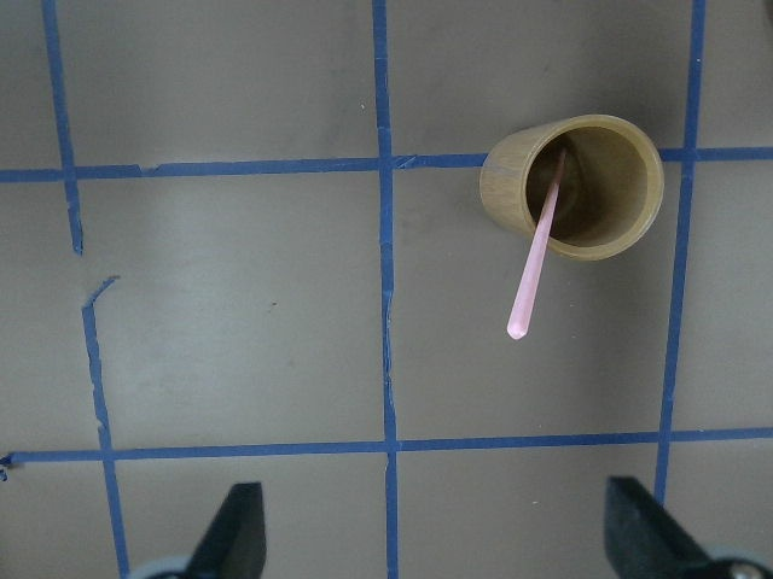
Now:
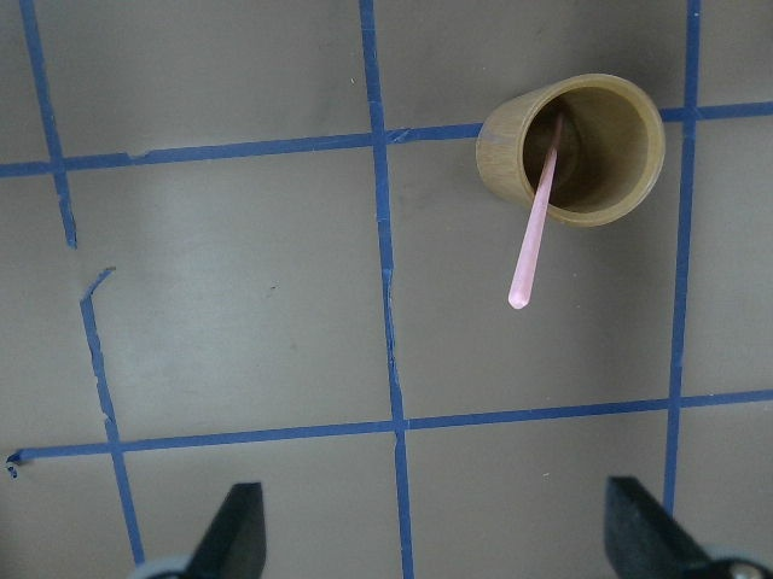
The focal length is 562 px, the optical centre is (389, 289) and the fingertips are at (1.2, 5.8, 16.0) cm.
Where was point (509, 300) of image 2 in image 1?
[508, 330]
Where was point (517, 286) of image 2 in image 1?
[516, 316]
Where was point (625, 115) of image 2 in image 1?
[625, 154]
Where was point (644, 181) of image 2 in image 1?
[642, 219]
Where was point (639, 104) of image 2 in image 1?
[640, 145]
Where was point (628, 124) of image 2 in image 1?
[629, 163]
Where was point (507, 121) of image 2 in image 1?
[512, 154]
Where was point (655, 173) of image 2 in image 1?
[653, 211]
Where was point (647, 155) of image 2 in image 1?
[647, 193]
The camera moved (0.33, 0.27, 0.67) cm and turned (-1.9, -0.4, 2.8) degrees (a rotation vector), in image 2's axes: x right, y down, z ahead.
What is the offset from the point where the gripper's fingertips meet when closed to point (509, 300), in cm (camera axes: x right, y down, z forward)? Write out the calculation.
In image 1: (508, 330)
Lens distortion: small
With the camera's turn undone = (508, 330) rotated by (1.9, 0.4, -2.8) degrees = (513, 305)
Disparity in y = 305 − 300 = 5 px, too small to triangulate
Estimated depth ≈ 24.9 cm
Right of the camera = (x − centre x) × depth / focal length = (509 − 389) × 24.9 / 562 = 5.3 cm
Down from the camera = (y − centre y) × depth / focal length = (300 − 289) × 24.9 / 562 = 0.5 cm
Offset = (right, down, depth) − fingertips = (5.3, 0.5, 24.9) − (1.2, 5.8, 16.0) = (4.1, -5.3, 8.9) cm
Between the fingers? no
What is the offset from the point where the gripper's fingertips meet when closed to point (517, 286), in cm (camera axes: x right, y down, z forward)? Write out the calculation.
In image 1: (516, 316)
Lens distortion: small
With the camera's turn undone = (516, 316) rotated by (1.9, 0.4, -2.8) degrees = (521, 291)
Disparity in y = 291 − 286 = 5 px, too small to triangulate
Estimated depth ≈ 25.3 cm
Right of the camera = (x − centre x) × depth / focal length = (517 − 389) × 25.3 / 562 = 5.8 cm
Down from the camera = (y − centre y) × depth / focal length = (286 − 289) × 25.3 / 562 = -0.1 cm
Offset = (right, down, depth) − fingertips = (5.8, -0.1, 25.3) − (1.2, 5.8, 16.0) = (4.6, -5.9, 9.3) cm
Between the fingers? no
